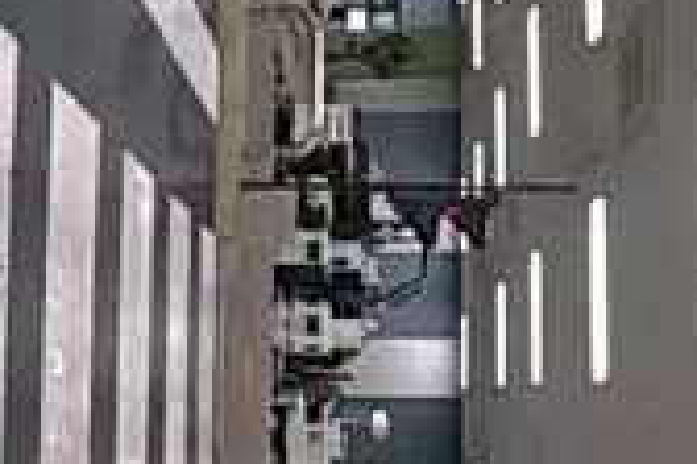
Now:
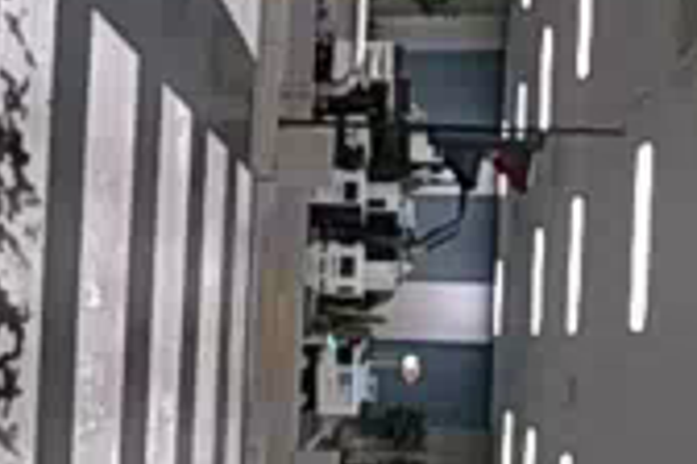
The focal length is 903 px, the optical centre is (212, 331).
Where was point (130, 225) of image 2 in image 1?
[94, 290]
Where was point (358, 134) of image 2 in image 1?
[319, 195]
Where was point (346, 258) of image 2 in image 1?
[312, 317]
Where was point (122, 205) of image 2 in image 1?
[85, 270]
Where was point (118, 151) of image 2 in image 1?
[80, 217]
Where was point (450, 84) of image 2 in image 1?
[407, 145]
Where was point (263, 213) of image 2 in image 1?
[227, 275]
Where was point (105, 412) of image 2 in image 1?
out of view
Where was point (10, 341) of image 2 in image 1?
out of view
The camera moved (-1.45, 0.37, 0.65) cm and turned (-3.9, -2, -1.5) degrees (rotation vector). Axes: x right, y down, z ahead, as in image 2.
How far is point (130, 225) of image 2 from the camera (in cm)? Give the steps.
Match in image 1: (94, 290)
Lens distortion: small
With the camera's turn undone = (94, 290) rotated by (3.9, 2, 1.5) degrees = (127, 226)
Disparity in x = 127 − 130 = -3 px, too small to triangulate
Depth ≈ 372.2 cm
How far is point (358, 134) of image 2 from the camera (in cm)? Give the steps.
Match in image 1: (319, 195)
Lens distortion: small
With the camera's turn undone = (319, 195) rotated by (3.9, 2, 1.5) degrees = (357, 134)
Disparity in x = 357 − 358 = -1 px, too small to triangulate
Depth ≈ 896.8 cm
